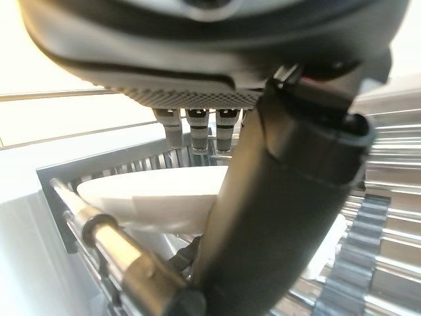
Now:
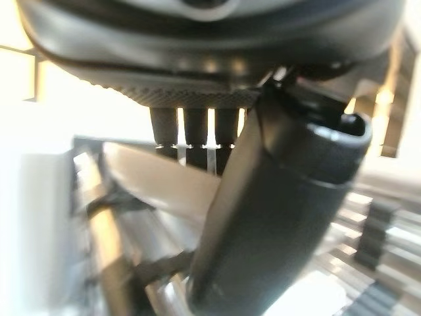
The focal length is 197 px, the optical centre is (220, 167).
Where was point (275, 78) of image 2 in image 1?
on the gripper
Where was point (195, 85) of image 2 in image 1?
on the gripper
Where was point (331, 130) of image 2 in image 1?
on the gripper
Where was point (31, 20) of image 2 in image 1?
on the gripper
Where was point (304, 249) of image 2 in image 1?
on the gripper
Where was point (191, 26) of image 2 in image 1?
on the gripper
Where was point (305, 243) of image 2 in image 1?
on the gripper
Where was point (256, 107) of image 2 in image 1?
on the gripper
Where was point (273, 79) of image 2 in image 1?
on the gripper
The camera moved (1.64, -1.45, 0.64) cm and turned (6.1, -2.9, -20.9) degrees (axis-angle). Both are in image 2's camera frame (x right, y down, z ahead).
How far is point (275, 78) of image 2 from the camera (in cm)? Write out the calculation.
Same point in image 1: it moves with the camera, so can't triangulate
Estimated depth ≈ 5.6 cm
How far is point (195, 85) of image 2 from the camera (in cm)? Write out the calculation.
Same point in image 1: it moves with the camera, so can't triangulate
Estimated depth ≈ 6.0 cm
